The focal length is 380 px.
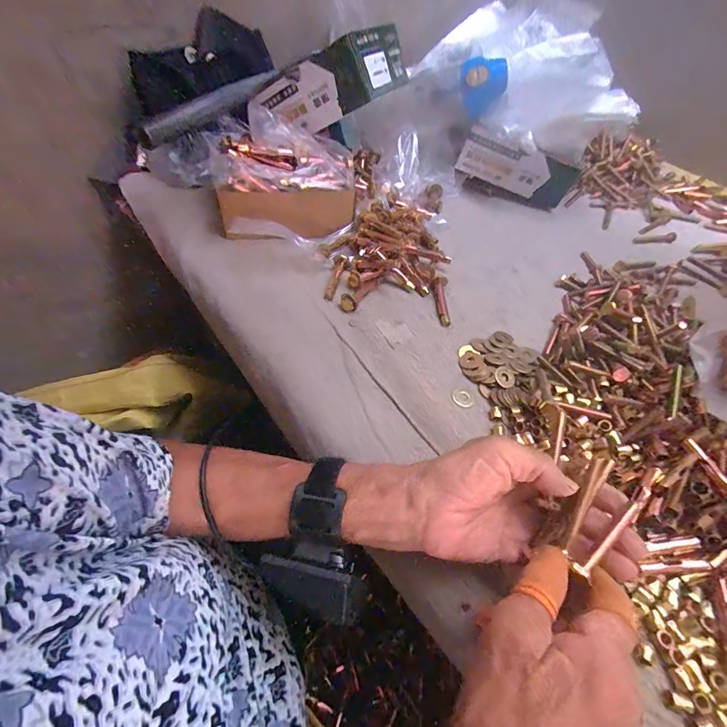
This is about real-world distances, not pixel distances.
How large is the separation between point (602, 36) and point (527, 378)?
0.733 meters

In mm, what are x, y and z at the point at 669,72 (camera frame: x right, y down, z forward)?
(584, -554, 716)

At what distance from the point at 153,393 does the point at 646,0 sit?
1.008 meters

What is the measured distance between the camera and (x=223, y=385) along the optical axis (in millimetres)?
517

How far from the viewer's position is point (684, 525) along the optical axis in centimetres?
26.4

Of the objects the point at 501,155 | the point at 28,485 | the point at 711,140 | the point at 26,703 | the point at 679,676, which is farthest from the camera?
the point at 711,140

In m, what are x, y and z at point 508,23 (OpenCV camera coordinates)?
(0.189, -0.445, 0.491)

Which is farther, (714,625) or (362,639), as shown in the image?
(362,639)

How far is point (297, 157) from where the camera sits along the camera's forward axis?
406mm

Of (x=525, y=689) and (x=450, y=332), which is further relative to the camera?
(x=450, y=332)

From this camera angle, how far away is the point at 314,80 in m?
0.411

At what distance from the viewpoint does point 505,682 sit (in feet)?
0.580

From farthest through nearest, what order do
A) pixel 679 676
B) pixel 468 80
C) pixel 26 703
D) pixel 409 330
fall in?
pixel 468 80, pixel 409 330, pixel 679 676, pixel 26 703

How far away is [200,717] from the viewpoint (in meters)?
0.202

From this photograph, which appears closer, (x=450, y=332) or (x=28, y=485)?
(x=28, y=485)

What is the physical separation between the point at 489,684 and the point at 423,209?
0.481m

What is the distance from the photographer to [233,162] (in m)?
0.366

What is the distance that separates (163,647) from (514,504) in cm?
21.8

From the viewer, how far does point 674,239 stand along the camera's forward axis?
0.529 metres

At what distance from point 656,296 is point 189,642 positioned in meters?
0.557

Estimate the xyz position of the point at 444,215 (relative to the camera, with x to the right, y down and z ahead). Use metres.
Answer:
(0.113, -0.207, 0.525)

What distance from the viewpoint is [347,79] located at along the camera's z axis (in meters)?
0.399

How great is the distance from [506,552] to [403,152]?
46.6 cm
